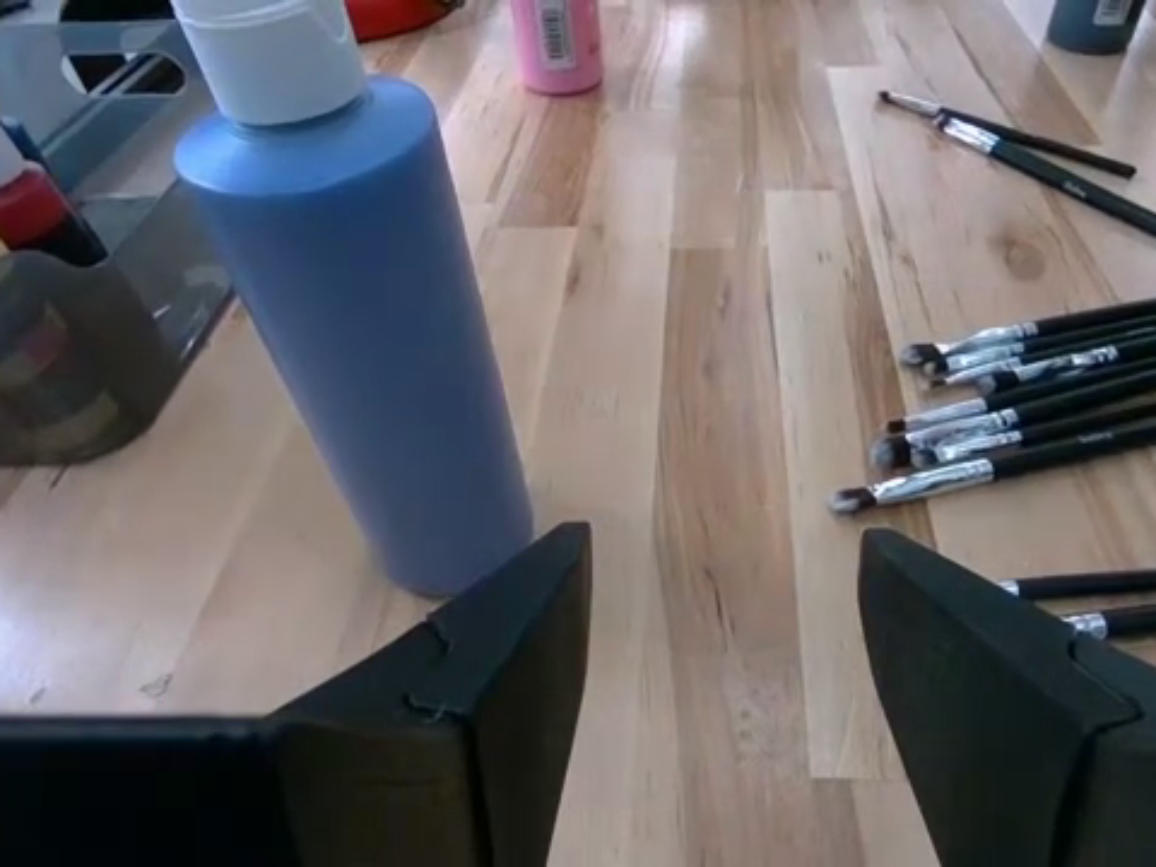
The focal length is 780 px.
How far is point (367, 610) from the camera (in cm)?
23.3
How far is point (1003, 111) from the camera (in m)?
0.431
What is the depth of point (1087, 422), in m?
0.268
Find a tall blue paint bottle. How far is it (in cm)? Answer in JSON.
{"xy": [311, 167], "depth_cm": 13.8}
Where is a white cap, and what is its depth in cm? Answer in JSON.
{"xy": [275, 46], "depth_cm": 13.0}
